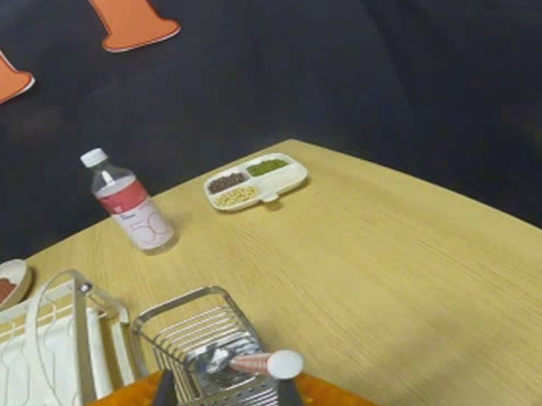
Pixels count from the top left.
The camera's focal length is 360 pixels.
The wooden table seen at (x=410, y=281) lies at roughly 31 cm from the camera.
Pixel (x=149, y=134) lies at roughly 66 cm from the camera.
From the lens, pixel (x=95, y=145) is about 62 cm away.
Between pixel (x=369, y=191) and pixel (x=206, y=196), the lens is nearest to pixel (x=369, y=191).
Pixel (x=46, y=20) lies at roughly 49 cm from the camera.
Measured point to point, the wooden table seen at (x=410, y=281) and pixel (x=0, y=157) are 71 cm apart.
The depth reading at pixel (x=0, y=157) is 55 cm.
